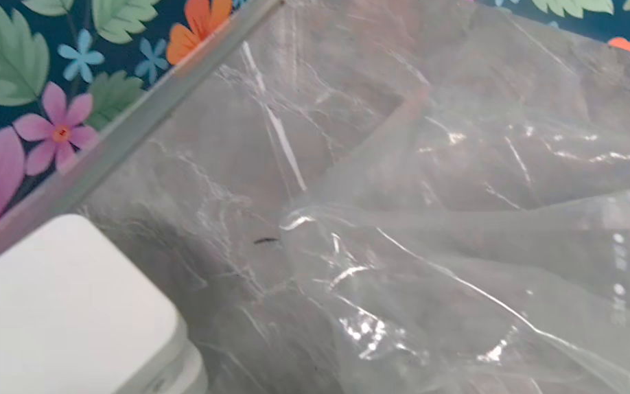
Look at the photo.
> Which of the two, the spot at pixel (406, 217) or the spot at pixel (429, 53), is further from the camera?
The farther one is the spot at pixel (429, 53).
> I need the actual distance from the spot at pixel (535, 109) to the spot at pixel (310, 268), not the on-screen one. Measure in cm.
They're about 21.5 cm apart.
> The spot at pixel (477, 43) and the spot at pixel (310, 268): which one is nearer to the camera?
The spot at pixel (310, 268), it seems.
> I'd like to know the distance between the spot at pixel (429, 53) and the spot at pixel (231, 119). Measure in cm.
Straight line: 16.9 cm.
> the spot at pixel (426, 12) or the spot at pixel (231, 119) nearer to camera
The spot at pixel (231, 119), I think.
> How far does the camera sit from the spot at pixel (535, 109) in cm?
It's 33.1 cm away.
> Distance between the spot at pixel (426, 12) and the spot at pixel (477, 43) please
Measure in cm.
About 5.9 cm apart.
